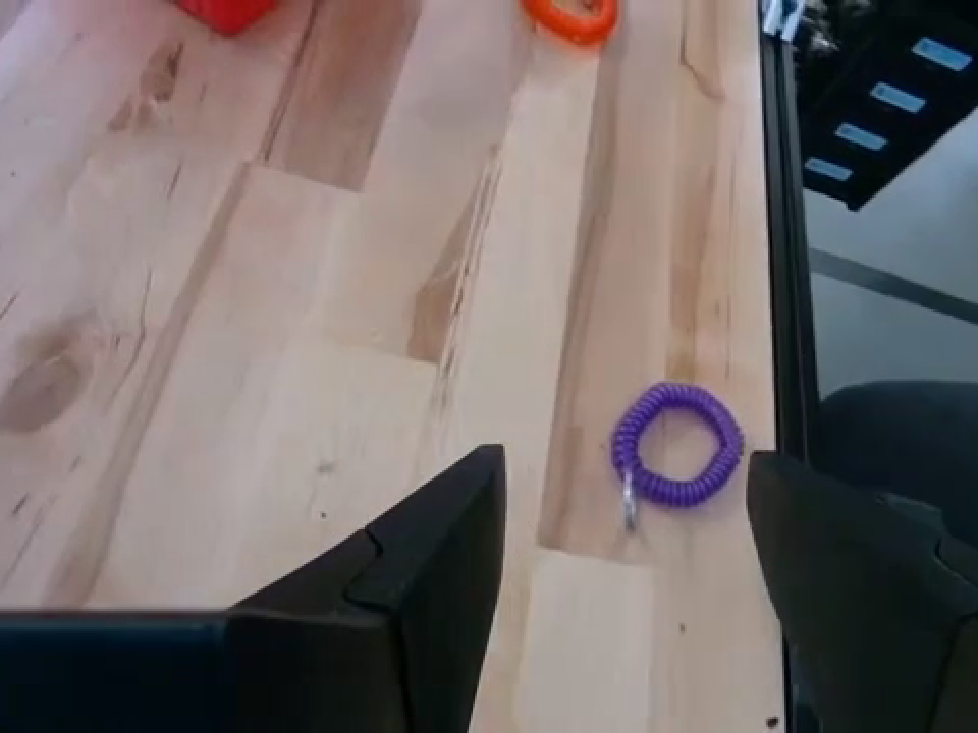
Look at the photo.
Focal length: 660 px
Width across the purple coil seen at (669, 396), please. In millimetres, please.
44 mm.
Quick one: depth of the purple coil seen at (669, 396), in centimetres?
25.3 cm.
